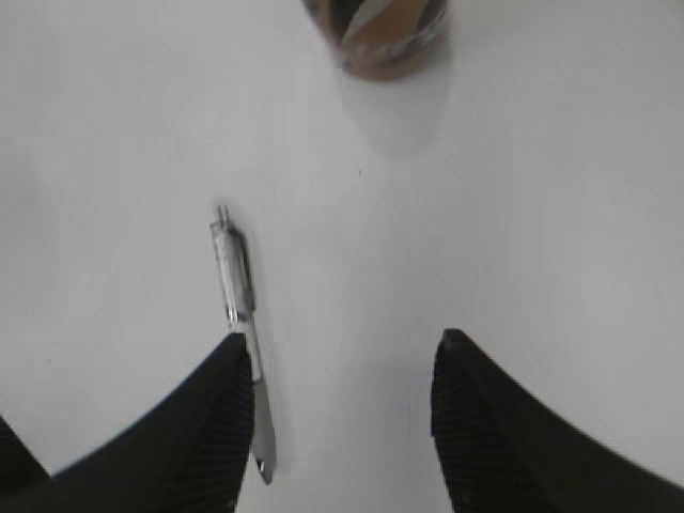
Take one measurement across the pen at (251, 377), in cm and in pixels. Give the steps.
Physical span ≈ 14.7 cm
Opposite edges: (223, 207), (269, 483)
Span in the image = √((269 - 223)² + (483 - 207)²) = 280 px
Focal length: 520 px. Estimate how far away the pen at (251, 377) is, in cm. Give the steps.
Distance from the camera = focal length × physical span / span in the image = 520 × 14.7 / 280 = 27.3 cm
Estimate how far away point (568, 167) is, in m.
0.250
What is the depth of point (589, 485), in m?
0.064
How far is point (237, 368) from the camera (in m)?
0.099
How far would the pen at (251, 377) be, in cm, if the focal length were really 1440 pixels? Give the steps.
Distance from the camera = focal length × physical span / span in the image = 1440 × 14.7 / 280 = 75.6 cm
